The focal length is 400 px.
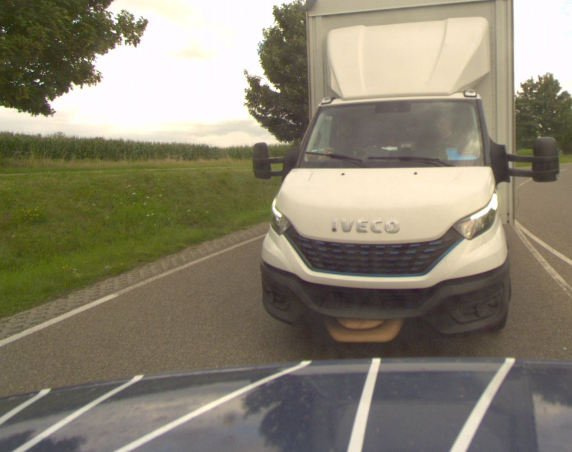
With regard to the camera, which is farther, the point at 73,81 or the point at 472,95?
the point at 73,81

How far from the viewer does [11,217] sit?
812 cm

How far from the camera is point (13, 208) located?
8.35m

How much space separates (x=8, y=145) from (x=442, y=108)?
2784 cm

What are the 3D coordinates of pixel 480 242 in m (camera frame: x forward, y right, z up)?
(2.67, 1.43, -0.14)

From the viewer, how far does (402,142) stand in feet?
14.6

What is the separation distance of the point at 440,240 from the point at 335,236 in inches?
28.4

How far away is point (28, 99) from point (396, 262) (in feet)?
47.5

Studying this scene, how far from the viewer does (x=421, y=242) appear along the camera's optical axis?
254 centimetres

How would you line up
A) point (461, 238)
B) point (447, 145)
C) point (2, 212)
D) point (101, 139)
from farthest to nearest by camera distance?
point (101, 139)
point (2, 212)
point (447, 145)
point (461, 238)

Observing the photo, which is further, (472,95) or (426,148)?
(426,148)

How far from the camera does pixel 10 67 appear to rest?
12613 millimetres

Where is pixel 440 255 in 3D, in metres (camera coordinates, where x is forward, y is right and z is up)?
(2.53, 1.05, -0.21)

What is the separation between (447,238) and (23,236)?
7.55 meters

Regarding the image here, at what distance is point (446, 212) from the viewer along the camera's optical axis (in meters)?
2.66

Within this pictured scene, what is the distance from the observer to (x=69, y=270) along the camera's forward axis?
22.8 ft

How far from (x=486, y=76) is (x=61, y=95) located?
17976 mm

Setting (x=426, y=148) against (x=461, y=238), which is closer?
(x=461, y=238)

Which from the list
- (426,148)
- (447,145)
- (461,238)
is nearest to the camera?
(461,238)

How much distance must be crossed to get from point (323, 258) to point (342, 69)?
7.95 feet

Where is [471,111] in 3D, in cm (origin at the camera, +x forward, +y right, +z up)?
(409, 217, 128)

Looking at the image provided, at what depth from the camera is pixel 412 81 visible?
3.74 metres

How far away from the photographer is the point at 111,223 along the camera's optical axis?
30.0ft
